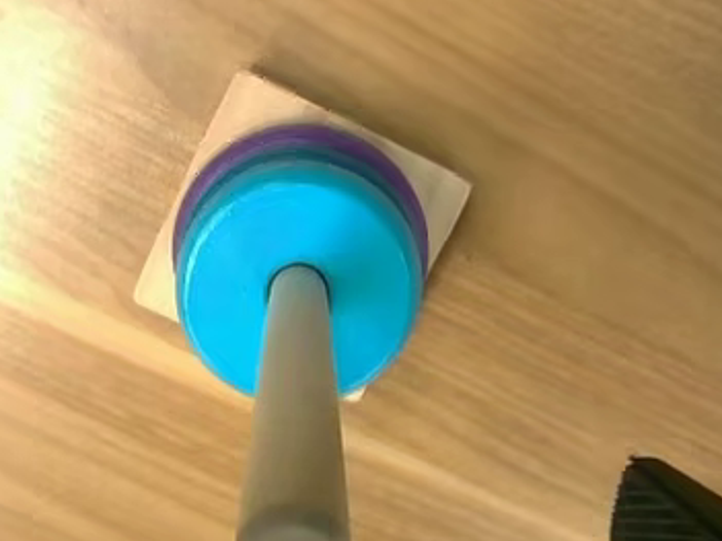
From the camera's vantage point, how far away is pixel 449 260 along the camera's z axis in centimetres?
28.2

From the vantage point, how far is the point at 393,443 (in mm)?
299

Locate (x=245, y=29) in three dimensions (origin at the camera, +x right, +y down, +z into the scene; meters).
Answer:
(-0.038, -0.079, 0.255)

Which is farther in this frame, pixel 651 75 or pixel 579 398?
pixel 579 398

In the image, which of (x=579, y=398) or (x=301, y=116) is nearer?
(x=301, y=116)

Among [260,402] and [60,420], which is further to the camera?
[60,420]

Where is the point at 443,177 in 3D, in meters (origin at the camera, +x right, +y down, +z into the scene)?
(0.025, -0.029, 0.254)

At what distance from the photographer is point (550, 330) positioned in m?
0.292

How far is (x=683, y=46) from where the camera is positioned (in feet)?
0.877

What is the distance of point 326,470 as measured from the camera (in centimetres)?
10.6

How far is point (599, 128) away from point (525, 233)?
43mm

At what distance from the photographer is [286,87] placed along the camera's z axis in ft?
0.858

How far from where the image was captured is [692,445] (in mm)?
307

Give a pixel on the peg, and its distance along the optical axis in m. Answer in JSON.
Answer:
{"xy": [299, 435], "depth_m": 0.113}

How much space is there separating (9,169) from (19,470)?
0.113 meters

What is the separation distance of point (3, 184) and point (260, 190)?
0.123m

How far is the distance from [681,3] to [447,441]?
0.558 ft

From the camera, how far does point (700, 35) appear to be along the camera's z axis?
267 mm
